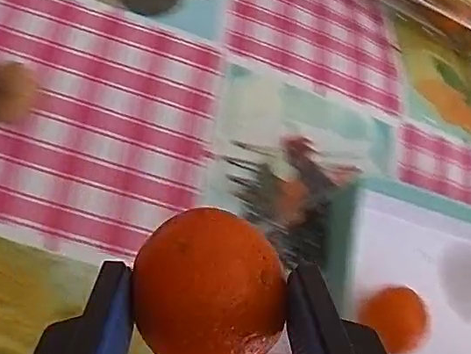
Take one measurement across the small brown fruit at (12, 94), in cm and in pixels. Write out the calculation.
True span: about 2.6 cm
Endpoints: (5, 122), (20, 63)
Apparent span = sqrt((20 - 5)^2 + (122 - 63)^2) = 61 px
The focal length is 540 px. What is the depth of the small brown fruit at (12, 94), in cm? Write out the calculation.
Distance = focal length * true span / apparent span = 540 * 2.6 / 61 = 23.0 cm
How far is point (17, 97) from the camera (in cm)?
22.1
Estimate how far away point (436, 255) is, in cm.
29.5
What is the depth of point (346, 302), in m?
0.231
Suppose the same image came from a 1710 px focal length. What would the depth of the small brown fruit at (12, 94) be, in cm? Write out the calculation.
Distance = focal length * true span / apparent span = 1710 * 2.6 / 61 = 72.9 cm
